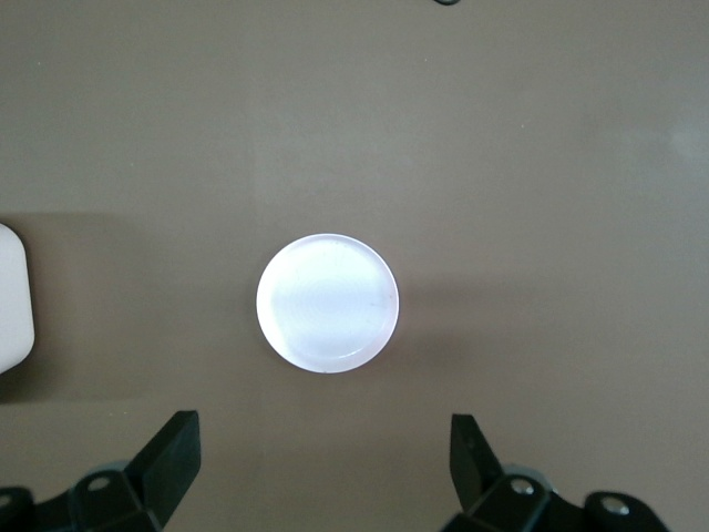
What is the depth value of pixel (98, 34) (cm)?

53

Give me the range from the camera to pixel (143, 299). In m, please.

0.58

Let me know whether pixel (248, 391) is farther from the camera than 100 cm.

No.

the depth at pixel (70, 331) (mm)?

580

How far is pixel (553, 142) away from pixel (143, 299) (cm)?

58

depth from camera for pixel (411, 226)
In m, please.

0.57

